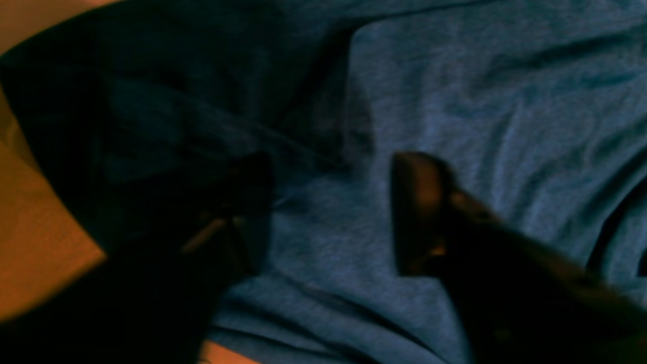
1. Please tell me the depth of the point at (226, 81) as seen from the camera.
It's roughly 10.2 centimeters from the lens.
2. What's the z-distance of the point at (418, 29) from the camera?
It's about 11.4 centimeters away.
3. Guess how far the point at (317, 99) is from the lens.
Close to 10.7 centimeters.
4. The point at (358, 23) — depth?
Somewhere near 11.0 centimeters.
5. Kindly provide the distance between the point at (358, 23) and the point at (317, 99).
My estimate is 3.3 centimeters.
